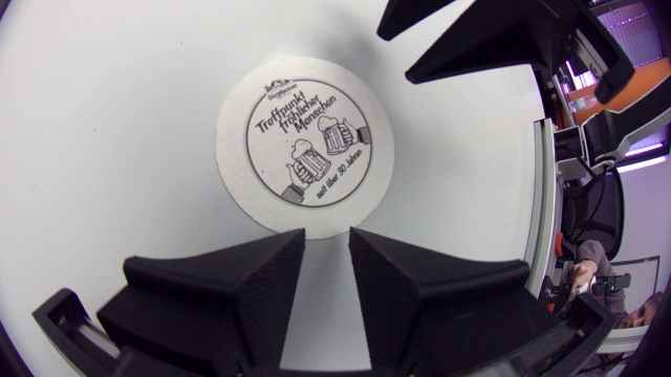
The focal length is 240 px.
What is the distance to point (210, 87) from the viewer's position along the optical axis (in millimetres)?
108

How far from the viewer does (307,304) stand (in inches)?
4.39

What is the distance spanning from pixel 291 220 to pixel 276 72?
8.1 cm

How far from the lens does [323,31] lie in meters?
0.142

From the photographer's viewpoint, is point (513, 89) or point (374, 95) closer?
point (374, 95)

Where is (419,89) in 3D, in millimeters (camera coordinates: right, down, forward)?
(75, -63, 169)

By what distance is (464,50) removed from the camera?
0.078 m

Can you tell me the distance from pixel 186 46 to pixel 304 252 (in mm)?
131

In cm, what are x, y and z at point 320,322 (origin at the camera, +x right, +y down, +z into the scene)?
(-0.2, 8.4, 11.2)

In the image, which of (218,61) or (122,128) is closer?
(122,128)

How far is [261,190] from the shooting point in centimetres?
11.2

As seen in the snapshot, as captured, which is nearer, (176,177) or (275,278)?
(275,278)

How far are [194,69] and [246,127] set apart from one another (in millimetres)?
45

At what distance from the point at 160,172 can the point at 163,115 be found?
28 mm

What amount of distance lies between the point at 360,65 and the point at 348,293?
0.143 meters

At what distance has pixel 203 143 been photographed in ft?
0.341

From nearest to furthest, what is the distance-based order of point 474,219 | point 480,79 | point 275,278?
1. point 275,278
2. point 474,219
3. point 480,79

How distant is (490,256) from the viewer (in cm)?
18.3

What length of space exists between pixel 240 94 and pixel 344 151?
0.064m

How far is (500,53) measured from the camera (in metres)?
0.071

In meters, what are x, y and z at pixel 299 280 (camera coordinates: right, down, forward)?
(-0.013, 0.056, 0.112)

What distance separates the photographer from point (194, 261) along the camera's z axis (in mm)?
51

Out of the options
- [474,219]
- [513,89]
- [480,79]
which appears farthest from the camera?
[513,89]
